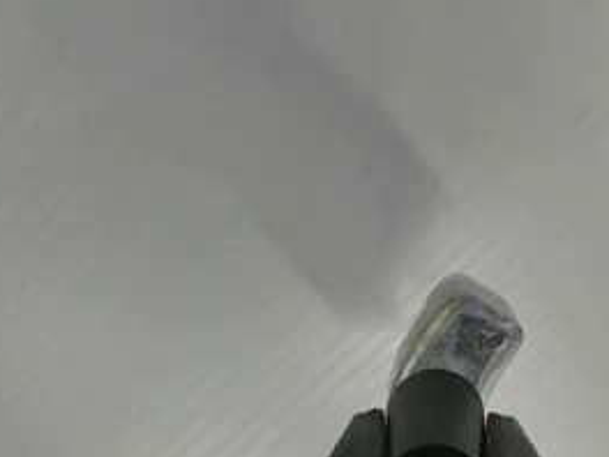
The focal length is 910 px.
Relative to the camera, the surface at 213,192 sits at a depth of 0.207 meters.
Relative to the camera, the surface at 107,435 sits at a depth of 0.219 meters.
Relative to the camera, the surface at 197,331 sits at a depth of 0.215 meters.
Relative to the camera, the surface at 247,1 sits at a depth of 0.199 meters.
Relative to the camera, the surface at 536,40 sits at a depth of 0.202 meters.
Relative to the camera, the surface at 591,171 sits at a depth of 0.209 meters.
